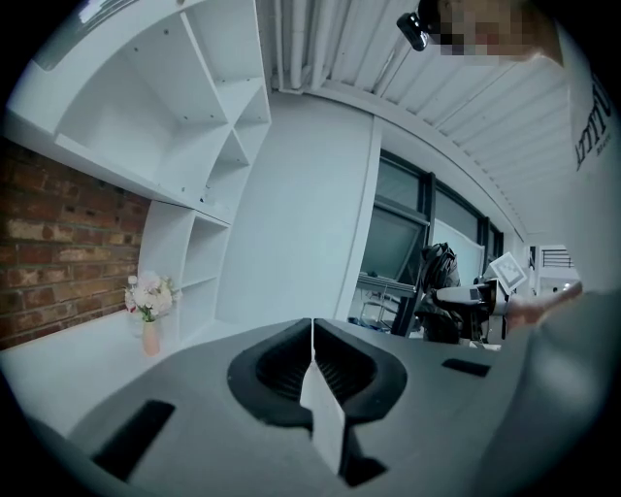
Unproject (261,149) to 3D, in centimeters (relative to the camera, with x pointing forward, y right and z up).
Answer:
(94.4, -37.5, 75.3)

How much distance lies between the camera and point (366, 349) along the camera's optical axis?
0.208 feet

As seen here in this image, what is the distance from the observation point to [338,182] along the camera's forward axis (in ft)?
3.323

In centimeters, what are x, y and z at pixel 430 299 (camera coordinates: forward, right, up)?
(21.4, 21.5, -9.0)

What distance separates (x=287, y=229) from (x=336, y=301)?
606 mm

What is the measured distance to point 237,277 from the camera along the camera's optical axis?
2.980ft

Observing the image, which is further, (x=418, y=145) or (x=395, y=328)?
(x=395, y=328)

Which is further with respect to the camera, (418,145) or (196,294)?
(418,145)

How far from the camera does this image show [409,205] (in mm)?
1615

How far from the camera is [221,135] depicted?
0.365 metres

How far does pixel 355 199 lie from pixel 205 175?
0.949 m

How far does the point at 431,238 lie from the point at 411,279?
0.516 m

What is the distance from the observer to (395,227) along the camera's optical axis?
4.970ft

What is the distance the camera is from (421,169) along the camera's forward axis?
148.7cm

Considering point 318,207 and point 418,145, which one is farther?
point 418,145

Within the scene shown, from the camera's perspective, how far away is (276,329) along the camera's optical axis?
8.9 cm

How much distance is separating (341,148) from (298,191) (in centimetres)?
53.6

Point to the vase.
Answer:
(150,339)
